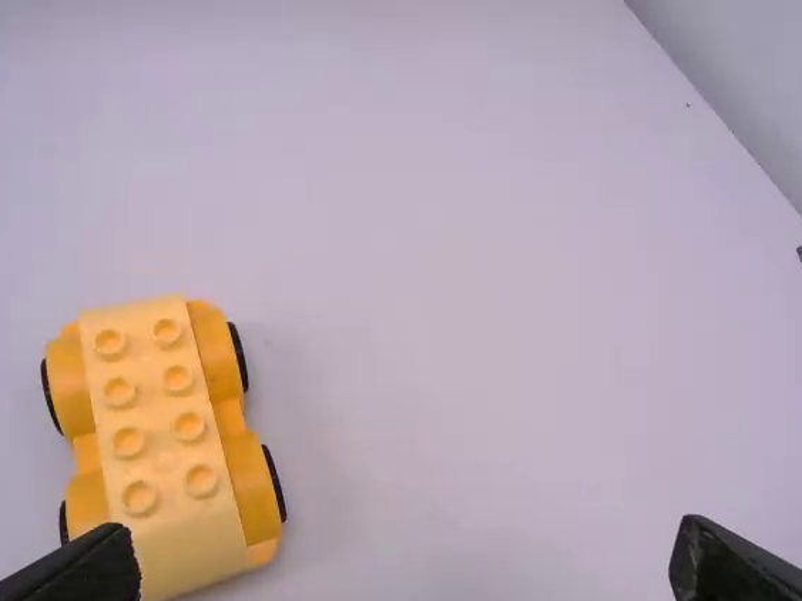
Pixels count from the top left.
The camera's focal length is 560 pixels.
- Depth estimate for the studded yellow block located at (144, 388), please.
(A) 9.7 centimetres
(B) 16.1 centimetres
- B
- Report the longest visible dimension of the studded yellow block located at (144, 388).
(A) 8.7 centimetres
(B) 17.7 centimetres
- A
